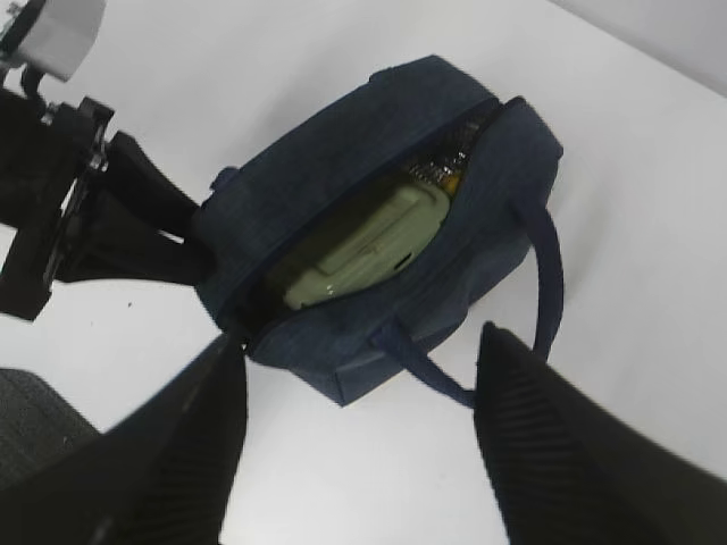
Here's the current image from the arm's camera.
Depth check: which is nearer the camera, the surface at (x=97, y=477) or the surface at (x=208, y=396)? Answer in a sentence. Of the surface at (x=97, y=477) and the surface at (x=208, y=396), the shallower in depth is the surface at (x=97, y=477).
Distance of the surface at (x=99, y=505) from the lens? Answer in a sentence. Judging by eye, the surface at (x=99, y=505) is 6.3 cm from the camera.
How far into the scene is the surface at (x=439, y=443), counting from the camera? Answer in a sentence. From the viewpoint of this photo, the surface at (x=439, y=443) is 45.1 cm away.
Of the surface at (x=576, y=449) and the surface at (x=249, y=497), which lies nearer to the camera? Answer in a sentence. Out of the surface at (x=576, y=449) and the surface at (x=249, y=497), closest to the camera is the surface at (x=576, y=449).
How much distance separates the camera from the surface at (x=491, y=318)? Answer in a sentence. Along the camera's viewing axis, the surface at (x=491, y=318) is 47.3 cm out.
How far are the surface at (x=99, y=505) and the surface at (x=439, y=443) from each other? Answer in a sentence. A straight line from the surface at (x=99, y=505) to the surface at (x=439, y=443) would be 41.8 cm long.
